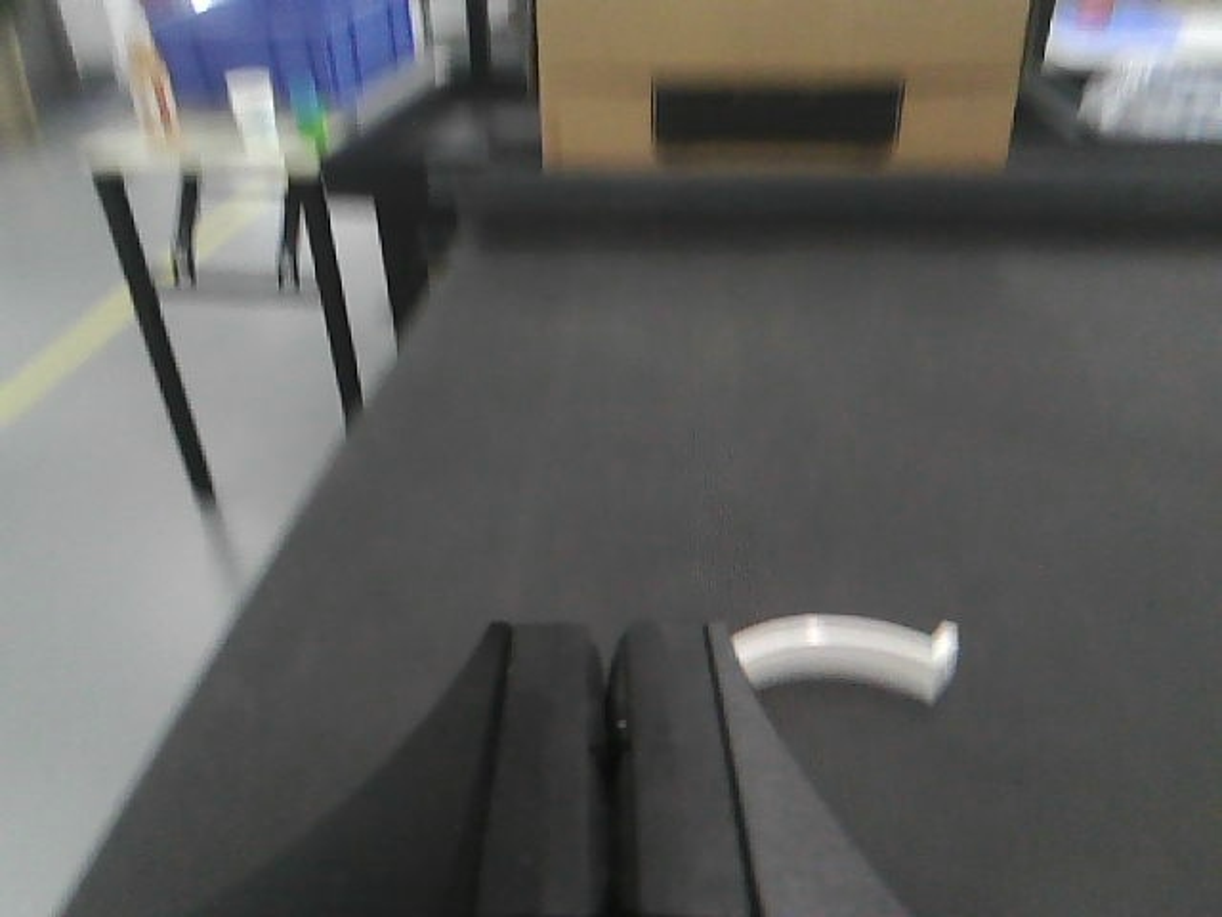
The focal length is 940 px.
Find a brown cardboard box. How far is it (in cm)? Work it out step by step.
Position in the image: (608, 52)
Endpoints: (541, 84), (1016, 84)
Size in the image = 1016 - 541 = 475 px
Actual size ≈ 44.6 cm
Depth = focal length * actual size / size in the image = 940 * 44.6 / 475 = 88.3 cm
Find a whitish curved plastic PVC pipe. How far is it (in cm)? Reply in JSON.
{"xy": [871, 650], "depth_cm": 45.1}
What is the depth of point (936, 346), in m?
0.742
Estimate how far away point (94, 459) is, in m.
1.985
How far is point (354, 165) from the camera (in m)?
1.318
